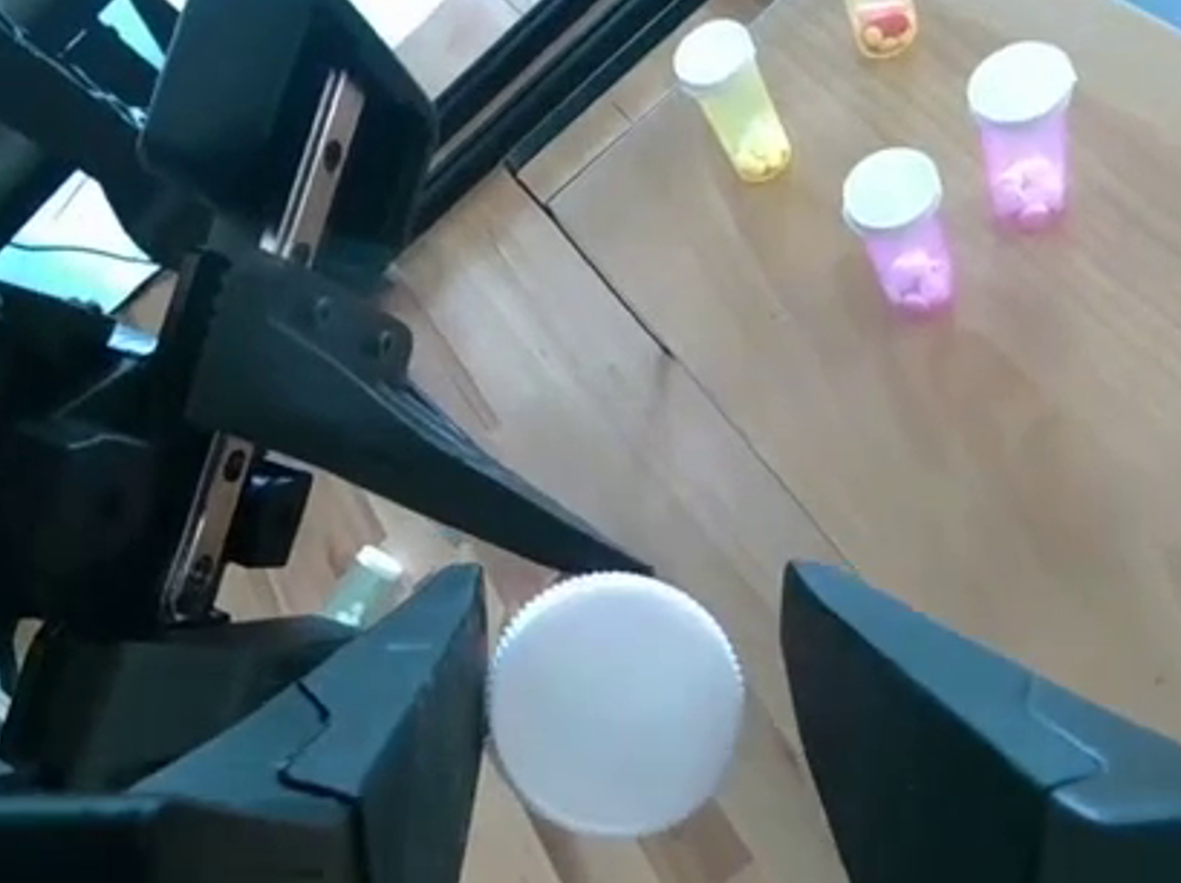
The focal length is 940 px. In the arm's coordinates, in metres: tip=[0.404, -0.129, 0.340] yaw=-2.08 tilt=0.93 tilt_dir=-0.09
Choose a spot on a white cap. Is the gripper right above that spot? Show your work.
White cap: at (613, 699)
Going straight down, the gripper lands at: (653, 597)
Error right in the picture ≈ -0.001 m
Error up in the picture ≈ -0.012 m
Picture right, in the arm's axes = (cos(yaw), sin(yaw)) = (cos(-2.08), sin(-2.08)) = (-0.487, -0.873)
Picture up, in the arm's axes = (-sin(yaw), cos(yaw)) = (0.873, -0.487)
Move = error right * picture right + error up * picture up = -0.001 * (-0.487, -0.873) + (-0.012) * (0.873, -0.487) = (-0.010, 0.007) m
New position = tip + move = (0.404, -0.129) + (-0.010, 0.007) = (0.394, -0.122) m
Length of the move = sqrt((-0.010)^2 + 0.007^2) = 0.012 m
Lined up (within 0.02 m)? 0.012 < 0.02, so yes
